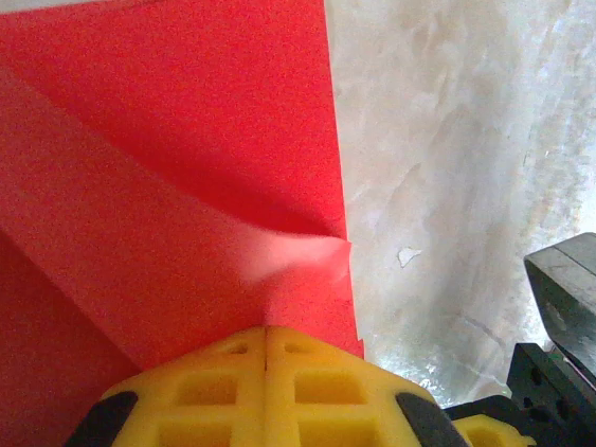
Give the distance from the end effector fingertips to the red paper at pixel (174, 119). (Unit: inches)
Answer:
2.2
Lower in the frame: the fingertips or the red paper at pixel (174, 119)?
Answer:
the fingertips
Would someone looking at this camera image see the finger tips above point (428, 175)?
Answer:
no
